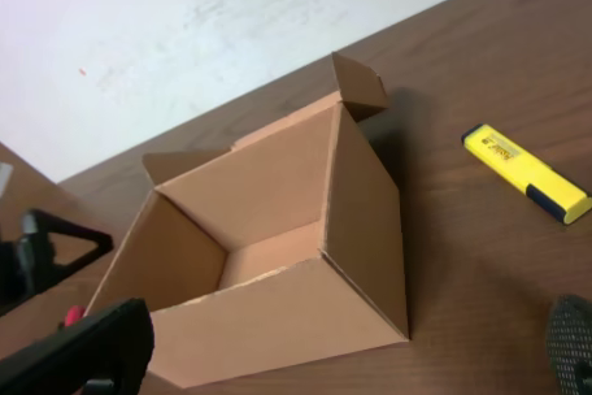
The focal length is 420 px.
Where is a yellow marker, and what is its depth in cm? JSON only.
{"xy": [560, 196], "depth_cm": 25.2}
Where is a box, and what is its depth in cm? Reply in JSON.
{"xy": [260, 255], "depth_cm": 39.3}
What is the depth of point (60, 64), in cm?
72.7
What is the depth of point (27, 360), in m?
0.064
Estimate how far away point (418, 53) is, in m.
0.500
